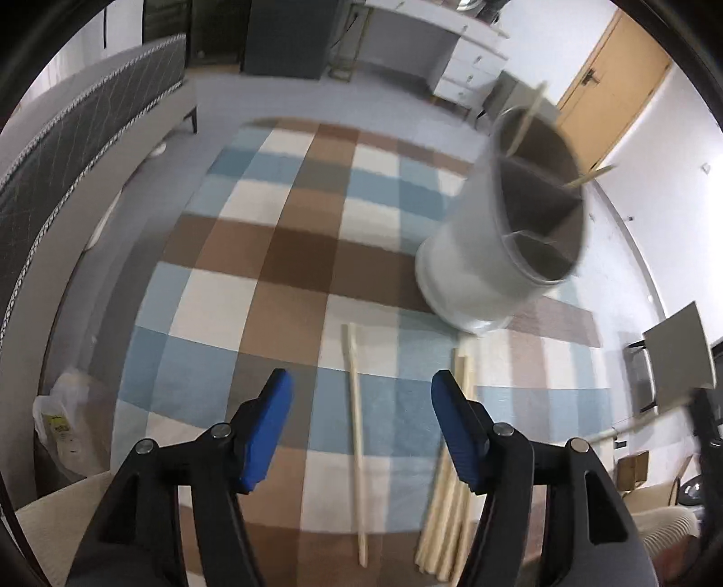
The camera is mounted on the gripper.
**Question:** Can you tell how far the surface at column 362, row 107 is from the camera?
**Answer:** 115.7 cm

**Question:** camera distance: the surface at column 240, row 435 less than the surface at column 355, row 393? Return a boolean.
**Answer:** True

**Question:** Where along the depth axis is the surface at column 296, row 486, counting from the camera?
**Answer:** 16.3 cm

